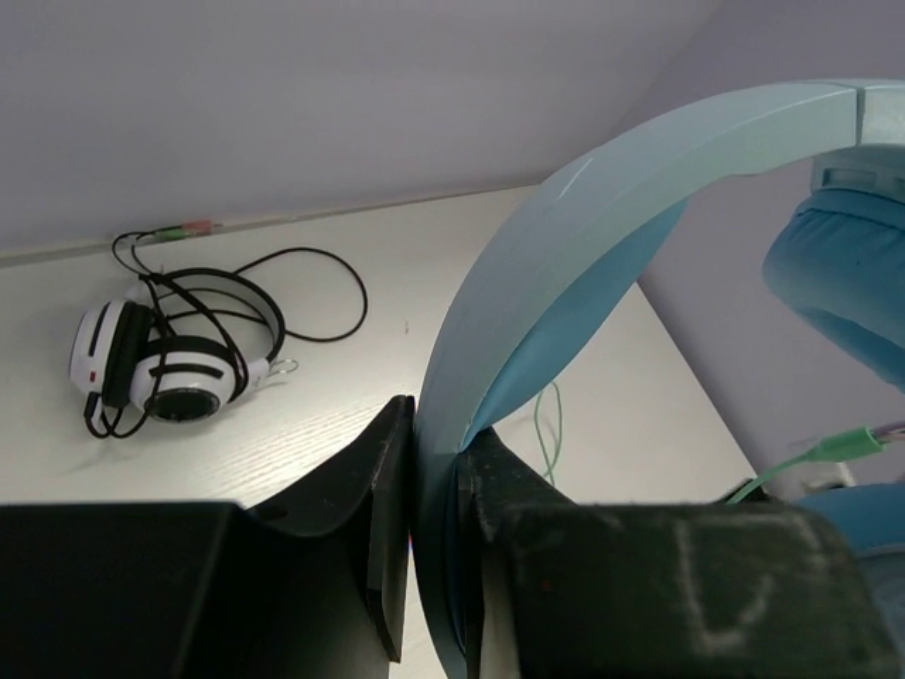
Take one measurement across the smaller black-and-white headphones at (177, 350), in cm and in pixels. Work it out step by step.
Real size ≈ 15.9 cm
Edges: (159, 273), (194, 421)
Size in pixels = √((194 - 159)² + (421 - 273)²) = 152 px
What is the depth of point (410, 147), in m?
0.742
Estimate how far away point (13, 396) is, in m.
0.517
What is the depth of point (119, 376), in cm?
48.8
